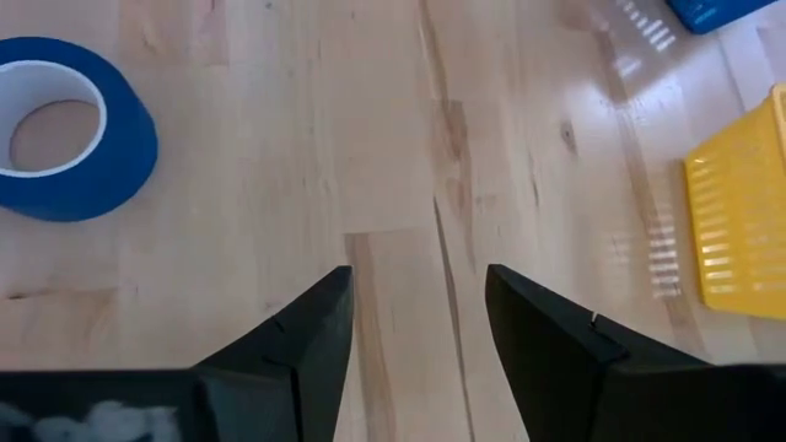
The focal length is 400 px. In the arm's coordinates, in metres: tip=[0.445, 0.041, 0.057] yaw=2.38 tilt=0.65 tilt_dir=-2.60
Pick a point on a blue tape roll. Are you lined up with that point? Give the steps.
Blue tape roll: pixel (53, 71)
Spot straight below the gripper: (384, 303)
Error right in the picture ≈ -0.123 m
Error up in the picture ≈ 0.075 m
Picture right, in the arm's axes = (cos(yaw), sin(yaw)) = (cos(2.38), sin(2.38)) = (-0.724, 0.690)
Picture up, in the arm's axes = (-sin(yaw), cos(yaw)) = (-0.690, -0.724)
Move = error right × picture right + error up × picture up = -0.123 × (-0.724, 0.690) + 0.075 × (-0.690, -0.724) = (0.037, -0.139) m
Goal = tip + move = (0.445, 0.041) + (0.037, -0.139) = (0.482, -0.098) m
Distance to move = √(0.037² + (-0.139)²) = 0.144 m
Lined up (within 0.02 m)? 0.144 ≥ 0.02, so no
